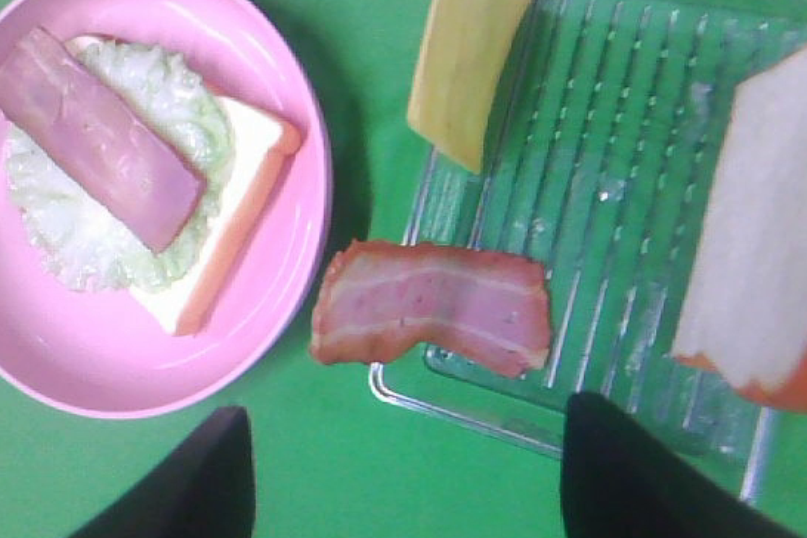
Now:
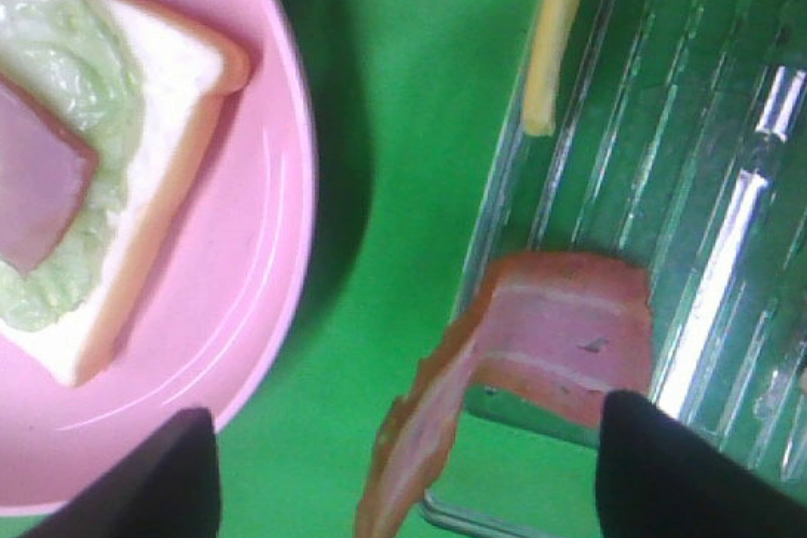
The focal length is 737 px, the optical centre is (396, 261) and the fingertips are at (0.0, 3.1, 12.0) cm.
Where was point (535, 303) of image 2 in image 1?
[469, 287]
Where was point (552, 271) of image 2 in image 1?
[478, 263]
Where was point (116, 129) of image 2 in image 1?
[218, 167]
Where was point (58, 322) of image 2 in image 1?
[170, 288]
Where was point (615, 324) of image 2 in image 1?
[524, 302]
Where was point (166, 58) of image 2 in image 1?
[251, 128]
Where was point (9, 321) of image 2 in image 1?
[141, 286]
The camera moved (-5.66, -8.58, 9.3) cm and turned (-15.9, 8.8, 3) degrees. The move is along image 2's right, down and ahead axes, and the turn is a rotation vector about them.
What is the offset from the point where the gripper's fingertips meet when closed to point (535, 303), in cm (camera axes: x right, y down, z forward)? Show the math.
Same point in image 1: (469, 287)
Lens distortion: small
Corrected for the turn = (469, 287) rotated by (15.9, -8.8, -3) degrees = (351, 78)
Parallax in y = 78 - 303 = -225 px
Pixels from centre = 78 - 261 = -183 px
Depth = (focal length × move down - pixels from centre × move ahead) / parallax = (737 × (-8.58) - (-183) × 9.3) / (-225) = (-6323.46 - (-1701.9)) / (-225) = -4621.56 / (-225) = 20.5 cm
Right of the camera = (x - centre x) × depth / focal length = (535 - 396) × 20.5 / 737 = 3.9 cm
Down from the camera = (y - centre y) × depth / focal length = (303 - 261) × 20.5 / 737 = 1.2 cm
From the fingertips = (right, down, depth) - fingertips = (3.9, 1.2, 20.5) - (0.0, 3.1, 12.0) = (3.9, -1.9, 8.5) cm
Would closing now pinch that exact spot? no
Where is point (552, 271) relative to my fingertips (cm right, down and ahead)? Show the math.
Same point in image 1: (478, 263)
Lens distortion: small
Corrected for the turn = (478, 263) rotated by (15.9, -8.8, -3) degrees = (359, 52)
Parallax in y = 52 - 271 = -219 px
Pixels from centre = 52 - 261 = -209 px
Depth = (focal length × move down - pixels from centre × move ahead) / parallax = (737 × (-8.58) - (-209) × 9.3) / (-219) = (-6323.46 - (-1943.7)) / (-219) = -4379.76 / (-219) = 20.0 cm
Right of the camera = (x - centre x) × depth / focal length = (552 - 396) × 20.0 / 737 = 4.2 cm
Down from the camera = (y - centre y) × depth / focal length = (271 - 261) × 20.0 / 737 = 0.3 cm
From the fingertips = (right, down, depth) - fingertips = (4.2, 0.3, 20.0) - (0.0, 3.1, 12.0) = (4.2, -2.8, 8.0) cm
Would closing now pinch that exact spot? no
